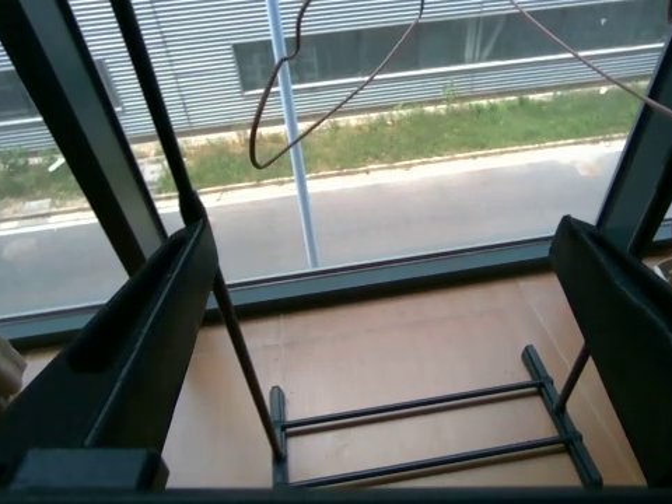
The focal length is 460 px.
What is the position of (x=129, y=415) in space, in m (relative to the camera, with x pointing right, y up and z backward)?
(-0.054, -0.042, -0.120)

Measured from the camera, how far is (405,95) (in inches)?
45.20

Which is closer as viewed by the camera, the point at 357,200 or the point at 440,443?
the point at 440,443

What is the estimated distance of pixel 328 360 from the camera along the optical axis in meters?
1.079

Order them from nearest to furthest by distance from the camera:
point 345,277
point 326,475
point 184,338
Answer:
point 184,338, point 326,475, point 345,277

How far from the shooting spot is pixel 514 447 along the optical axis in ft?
2.938

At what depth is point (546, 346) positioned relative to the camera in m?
1.077

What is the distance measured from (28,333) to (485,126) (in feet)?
4.330

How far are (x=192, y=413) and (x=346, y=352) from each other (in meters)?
0.364

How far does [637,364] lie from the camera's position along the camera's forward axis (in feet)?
0.440

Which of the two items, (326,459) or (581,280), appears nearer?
(581,280)

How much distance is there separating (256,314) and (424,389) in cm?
46.6

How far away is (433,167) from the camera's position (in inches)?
50.19

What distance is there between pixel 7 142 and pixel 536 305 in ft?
4.360

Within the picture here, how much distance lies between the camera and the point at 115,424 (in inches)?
4.47

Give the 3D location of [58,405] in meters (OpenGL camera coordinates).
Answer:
(-0.068, -0.038, -0.114)

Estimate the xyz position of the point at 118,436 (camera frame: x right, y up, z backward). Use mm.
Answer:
(-53, -45, -114)

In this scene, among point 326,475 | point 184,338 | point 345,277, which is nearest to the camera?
point 184,338

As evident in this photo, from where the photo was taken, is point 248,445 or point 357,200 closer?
point 248,445

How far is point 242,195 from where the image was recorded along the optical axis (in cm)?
122.2

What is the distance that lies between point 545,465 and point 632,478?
0.168 m

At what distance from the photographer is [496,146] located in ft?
4.149

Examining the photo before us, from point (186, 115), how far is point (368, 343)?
2.274ft
